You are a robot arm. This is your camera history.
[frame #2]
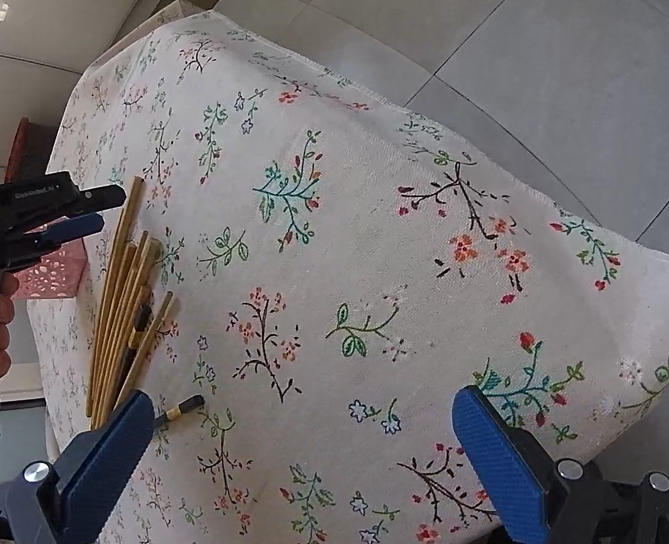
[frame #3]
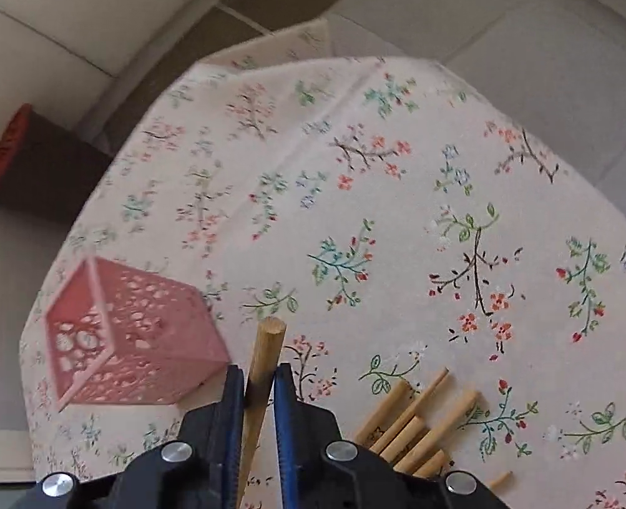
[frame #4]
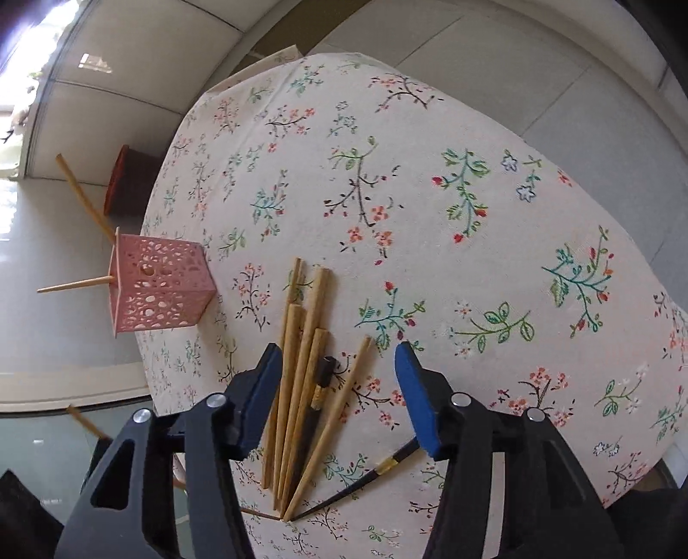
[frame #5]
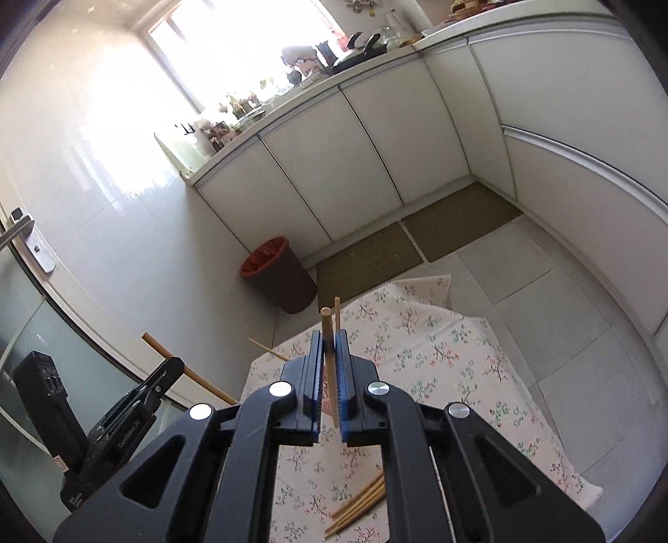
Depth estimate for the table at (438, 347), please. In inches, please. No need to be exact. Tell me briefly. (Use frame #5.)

It's roughly 17 in from the lens.

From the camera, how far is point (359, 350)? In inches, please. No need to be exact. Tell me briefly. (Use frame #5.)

The depth is 21 in.

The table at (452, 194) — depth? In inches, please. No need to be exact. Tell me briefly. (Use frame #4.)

It's 5 in away.

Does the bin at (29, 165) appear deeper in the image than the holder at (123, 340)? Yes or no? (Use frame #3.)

Yes.

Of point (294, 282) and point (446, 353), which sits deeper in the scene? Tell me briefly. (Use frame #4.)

It would be point (294, 282).

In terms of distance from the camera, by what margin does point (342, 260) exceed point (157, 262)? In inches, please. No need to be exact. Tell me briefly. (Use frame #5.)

23 in, approximately.

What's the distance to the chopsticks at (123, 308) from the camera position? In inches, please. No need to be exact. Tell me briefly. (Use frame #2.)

10 in.

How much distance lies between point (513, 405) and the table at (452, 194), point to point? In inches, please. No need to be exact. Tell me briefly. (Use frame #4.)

Straight line: 5 in.

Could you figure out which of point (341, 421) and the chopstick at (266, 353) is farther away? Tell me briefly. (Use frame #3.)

The more distant is point (341, 421).

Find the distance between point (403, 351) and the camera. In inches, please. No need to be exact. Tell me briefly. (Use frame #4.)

That's 4 in.

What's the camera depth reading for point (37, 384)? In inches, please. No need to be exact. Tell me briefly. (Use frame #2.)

Point (37, 384) sits about 20 in away.

